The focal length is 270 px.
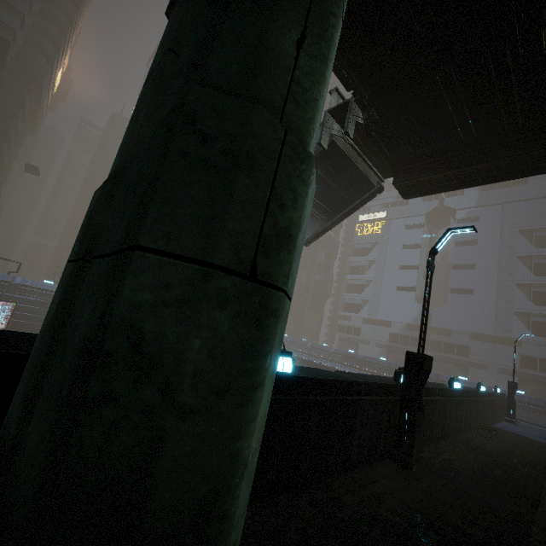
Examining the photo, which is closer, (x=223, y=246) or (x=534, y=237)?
(x=223, y=246)

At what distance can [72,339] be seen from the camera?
1.17 m

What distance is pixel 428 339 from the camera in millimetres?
69500

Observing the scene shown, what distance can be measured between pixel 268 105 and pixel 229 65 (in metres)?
0.21

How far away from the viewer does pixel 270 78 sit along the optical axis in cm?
115

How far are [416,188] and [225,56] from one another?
13734 mm

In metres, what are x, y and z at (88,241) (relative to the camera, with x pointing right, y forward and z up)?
(-1.18, 1.74, 0.20)

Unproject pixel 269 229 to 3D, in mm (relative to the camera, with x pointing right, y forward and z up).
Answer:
(-15, 1067, 168)

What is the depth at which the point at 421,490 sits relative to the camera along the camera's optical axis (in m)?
6.24

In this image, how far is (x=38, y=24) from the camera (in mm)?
44844

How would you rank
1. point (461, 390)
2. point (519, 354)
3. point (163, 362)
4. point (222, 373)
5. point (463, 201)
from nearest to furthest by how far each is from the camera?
point (163, 362) < point (222, 373) < point (461, 390) < point (519, 354) < point (463, 201)

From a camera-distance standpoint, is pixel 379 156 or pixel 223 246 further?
pixel 379 156

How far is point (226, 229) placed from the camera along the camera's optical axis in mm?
939

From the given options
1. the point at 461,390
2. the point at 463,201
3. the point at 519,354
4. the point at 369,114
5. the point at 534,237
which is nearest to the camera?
the point at 369,114

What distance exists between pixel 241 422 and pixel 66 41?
75.3 m

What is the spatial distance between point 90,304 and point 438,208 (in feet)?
289

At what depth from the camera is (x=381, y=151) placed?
11.7 metres

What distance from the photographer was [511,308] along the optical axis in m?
56.2

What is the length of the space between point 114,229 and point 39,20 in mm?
71501

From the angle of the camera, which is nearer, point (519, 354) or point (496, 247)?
point (519, 354)

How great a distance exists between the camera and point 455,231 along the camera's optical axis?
830cm

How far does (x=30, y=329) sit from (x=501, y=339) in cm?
8285

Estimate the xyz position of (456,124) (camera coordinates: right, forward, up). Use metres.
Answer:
(6.48, 9.62, 5.21)
